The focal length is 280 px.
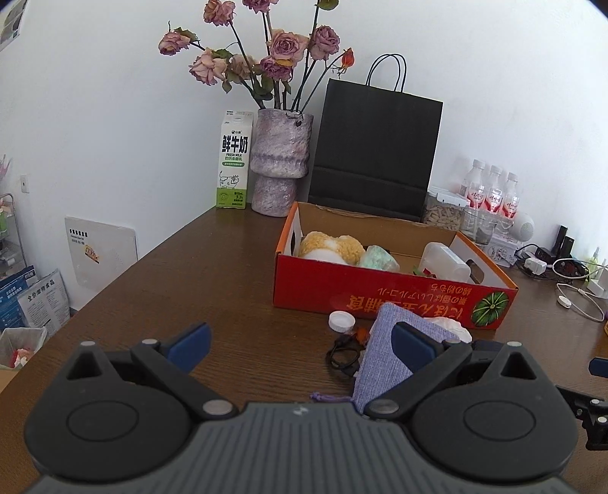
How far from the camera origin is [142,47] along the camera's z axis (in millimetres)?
592

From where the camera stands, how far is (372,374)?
8.57 inches

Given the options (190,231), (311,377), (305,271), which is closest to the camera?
(311,377)

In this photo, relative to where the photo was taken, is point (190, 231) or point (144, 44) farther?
point (144, 44)

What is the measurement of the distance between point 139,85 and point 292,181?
59.0 centimetres

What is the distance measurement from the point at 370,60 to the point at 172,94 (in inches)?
21.44

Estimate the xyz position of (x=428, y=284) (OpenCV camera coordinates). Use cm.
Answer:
(14.6, 3.5, 30.3)

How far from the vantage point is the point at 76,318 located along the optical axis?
247mm

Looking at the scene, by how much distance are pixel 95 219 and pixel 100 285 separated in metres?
0.30

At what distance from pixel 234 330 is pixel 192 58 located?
73.8cm

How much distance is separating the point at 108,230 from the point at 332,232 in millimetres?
834

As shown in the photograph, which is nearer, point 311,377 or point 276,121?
point 311,377

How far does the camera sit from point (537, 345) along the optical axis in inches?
11.90

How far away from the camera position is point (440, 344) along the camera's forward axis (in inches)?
3.91

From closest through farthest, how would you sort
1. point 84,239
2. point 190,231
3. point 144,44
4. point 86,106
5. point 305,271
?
1. point 305,271
2. point 190,231
3. point 144,44
4. point 86,106
5. point 84,239

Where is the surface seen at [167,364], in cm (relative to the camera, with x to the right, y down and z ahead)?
(-4.2, 3.4, 7.6)

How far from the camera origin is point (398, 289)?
12.17 inches

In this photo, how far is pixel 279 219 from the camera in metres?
0.63

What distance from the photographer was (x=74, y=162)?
30.41 inches

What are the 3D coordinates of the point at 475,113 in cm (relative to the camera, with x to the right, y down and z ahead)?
(45.4, -36.9, 57.1)

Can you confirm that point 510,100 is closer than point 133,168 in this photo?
Yes

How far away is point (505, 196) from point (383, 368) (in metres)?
0.66

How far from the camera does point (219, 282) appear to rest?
369mm
